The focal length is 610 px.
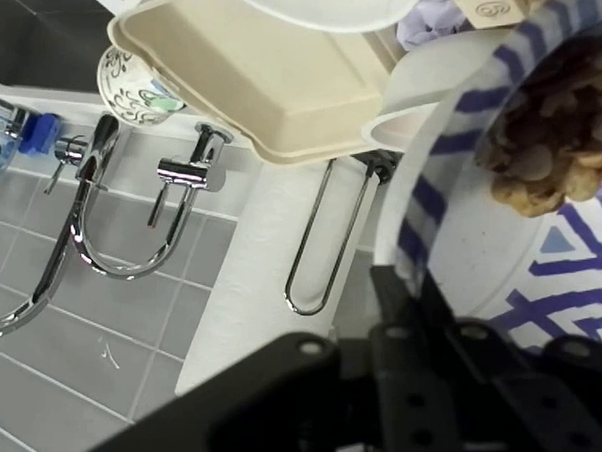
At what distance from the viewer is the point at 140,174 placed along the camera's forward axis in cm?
98.1

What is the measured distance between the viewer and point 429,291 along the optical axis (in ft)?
0.491

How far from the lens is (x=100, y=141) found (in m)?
0.986

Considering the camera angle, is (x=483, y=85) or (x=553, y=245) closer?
(x=483, y=85)

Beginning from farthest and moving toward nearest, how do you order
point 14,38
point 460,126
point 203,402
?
point 14,38, point 460,126, point 203,402

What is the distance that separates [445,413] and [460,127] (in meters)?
0.076

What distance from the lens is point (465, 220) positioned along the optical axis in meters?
0.206

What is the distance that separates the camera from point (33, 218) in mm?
1108

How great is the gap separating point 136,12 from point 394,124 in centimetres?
18.9

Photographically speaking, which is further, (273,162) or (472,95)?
(273,162)

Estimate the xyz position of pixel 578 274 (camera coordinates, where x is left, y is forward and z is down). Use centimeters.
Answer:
(-10.1, 22.7, 1.8)

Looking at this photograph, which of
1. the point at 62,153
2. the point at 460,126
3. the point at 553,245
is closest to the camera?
the point at 460,126

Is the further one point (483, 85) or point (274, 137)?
point (274, 137)

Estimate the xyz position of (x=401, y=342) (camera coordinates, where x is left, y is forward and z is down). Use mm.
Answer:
(-20, 122, 23)

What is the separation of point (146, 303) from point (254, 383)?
2.737 feet

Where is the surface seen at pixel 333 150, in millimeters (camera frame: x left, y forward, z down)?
(-31, 583, -71)

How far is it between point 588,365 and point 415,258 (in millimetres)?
48

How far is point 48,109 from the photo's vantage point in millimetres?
1099

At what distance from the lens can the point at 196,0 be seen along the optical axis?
44.8 centimetres

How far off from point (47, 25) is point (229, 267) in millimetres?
737

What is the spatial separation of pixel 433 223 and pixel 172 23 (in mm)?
368

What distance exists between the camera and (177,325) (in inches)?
33.89

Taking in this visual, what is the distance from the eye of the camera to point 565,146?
0.656 ft
